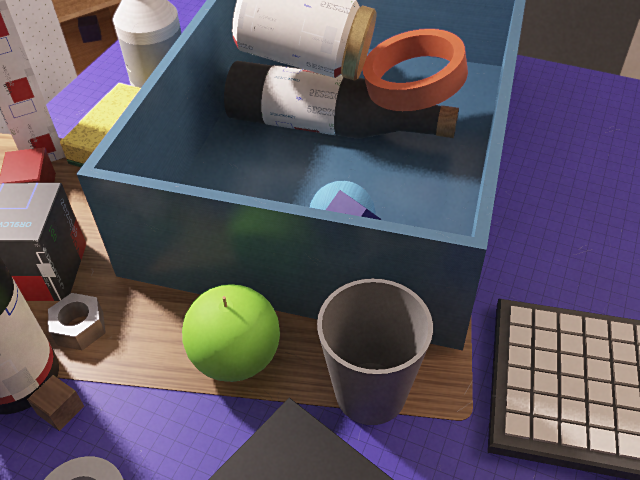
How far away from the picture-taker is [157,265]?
22.45 inches

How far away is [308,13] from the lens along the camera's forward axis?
1.954 ft

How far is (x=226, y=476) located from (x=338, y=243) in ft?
0.56

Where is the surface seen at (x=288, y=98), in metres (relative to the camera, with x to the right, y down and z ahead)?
(-0.031, -0.139, 0.681)

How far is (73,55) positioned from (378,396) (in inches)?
62.63

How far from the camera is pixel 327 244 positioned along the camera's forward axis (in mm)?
492

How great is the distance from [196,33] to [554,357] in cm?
42.4

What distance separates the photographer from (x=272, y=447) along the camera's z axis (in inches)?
18.06

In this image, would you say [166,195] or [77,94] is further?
[77,94]

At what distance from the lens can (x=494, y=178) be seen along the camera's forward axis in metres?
0.50

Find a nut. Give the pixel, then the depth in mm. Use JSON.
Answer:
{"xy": [71, 312], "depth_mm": 564}

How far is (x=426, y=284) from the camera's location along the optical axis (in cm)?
49.4

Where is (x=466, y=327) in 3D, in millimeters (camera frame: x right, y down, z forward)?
(110, 66, 518)

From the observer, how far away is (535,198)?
653 millimetres

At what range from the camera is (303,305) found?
55.5cm

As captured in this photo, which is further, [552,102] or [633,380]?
[552,102]

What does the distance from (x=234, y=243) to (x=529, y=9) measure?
4.315 feet

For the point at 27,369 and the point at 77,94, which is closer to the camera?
the point at 27,369

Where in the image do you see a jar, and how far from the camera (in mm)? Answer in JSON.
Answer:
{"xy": [307, 33], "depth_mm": 598}
